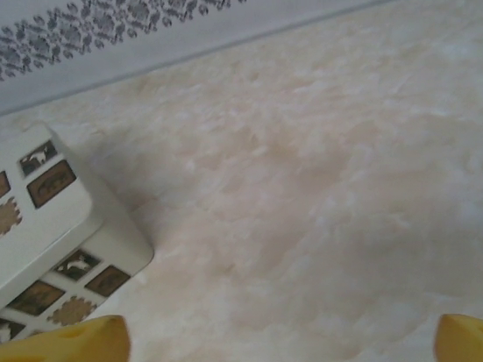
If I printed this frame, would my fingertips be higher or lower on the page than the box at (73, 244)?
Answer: lower
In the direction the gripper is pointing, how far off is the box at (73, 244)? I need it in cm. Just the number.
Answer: 14.8
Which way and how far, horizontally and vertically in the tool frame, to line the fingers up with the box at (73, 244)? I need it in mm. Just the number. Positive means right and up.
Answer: -155, -67
